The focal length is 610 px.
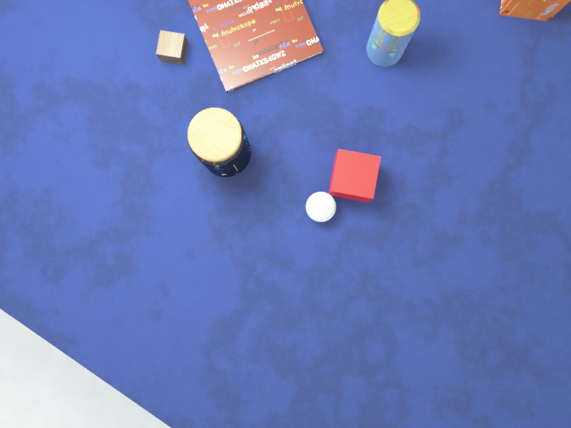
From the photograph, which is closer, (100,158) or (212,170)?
(212,170)

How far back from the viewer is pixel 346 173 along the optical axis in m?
0.836

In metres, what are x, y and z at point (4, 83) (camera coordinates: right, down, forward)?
(-0.417, -0.194, 0.910)

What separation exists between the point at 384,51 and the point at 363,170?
6.55 inches

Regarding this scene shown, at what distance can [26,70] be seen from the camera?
911 millimetres

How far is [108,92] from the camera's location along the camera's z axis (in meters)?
0.908

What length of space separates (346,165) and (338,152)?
2.1 cm

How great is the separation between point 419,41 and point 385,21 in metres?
0.153

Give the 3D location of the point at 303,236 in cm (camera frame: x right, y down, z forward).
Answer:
(2.6, 3.3, 89.0)

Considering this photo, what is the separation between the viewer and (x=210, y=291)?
0.886 meters

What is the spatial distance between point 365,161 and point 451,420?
38.8 cm

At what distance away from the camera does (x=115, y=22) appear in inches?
36.01

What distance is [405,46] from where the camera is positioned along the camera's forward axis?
82.8 cm

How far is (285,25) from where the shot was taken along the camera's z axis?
2.941 ft

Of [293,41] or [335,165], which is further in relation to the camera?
[293,41]

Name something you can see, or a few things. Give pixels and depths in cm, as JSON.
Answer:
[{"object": "jar", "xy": [219, 142], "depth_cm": 75.6}, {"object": "ball", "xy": [320, 207], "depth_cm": 84.9}, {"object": "block", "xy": [172, 48], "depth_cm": 87.5}, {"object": "can", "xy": [392, 31], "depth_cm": 77.3}]

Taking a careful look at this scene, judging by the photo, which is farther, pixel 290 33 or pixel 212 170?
pixel 290 33

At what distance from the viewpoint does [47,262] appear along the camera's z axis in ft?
2.925
